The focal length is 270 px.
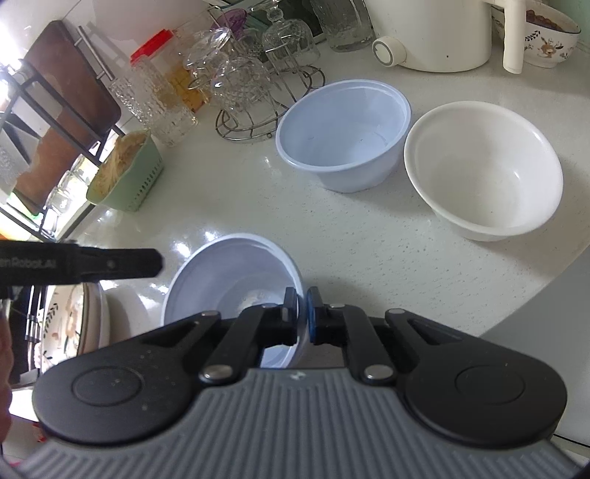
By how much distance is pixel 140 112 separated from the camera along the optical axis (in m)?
0.36

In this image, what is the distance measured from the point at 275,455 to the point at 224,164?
1.068ft

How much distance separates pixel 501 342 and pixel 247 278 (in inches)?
7.36

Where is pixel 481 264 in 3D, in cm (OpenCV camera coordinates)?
(13.2, 2.8, 16.0)

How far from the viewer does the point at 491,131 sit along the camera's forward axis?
170mm

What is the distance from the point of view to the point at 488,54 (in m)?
0.23

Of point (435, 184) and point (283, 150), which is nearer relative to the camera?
point (435, 184)

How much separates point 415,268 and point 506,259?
0.07 metres

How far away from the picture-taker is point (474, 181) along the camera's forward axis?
0.624 ft

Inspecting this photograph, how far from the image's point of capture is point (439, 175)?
19.4cm

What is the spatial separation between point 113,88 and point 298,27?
0.29 metres

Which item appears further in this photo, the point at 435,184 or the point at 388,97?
the point at 388,97

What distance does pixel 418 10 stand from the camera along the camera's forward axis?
197 millimetres

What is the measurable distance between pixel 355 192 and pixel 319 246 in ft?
0.19

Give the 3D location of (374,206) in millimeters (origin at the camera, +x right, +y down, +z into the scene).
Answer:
(63, -15, 217)

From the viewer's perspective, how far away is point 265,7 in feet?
0.86

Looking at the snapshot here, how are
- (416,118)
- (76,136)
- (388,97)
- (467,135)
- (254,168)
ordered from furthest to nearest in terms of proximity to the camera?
(76,136), (254,168), (416,118), (388,97), (467,135)

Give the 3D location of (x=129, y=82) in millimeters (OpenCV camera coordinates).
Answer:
(-267, -227, 327)

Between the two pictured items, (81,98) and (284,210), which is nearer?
(284,210)

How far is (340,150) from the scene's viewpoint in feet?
0.85

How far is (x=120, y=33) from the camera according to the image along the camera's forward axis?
0.34 meters

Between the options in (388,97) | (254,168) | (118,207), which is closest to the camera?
(388,97)

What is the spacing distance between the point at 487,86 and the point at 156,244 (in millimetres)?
447
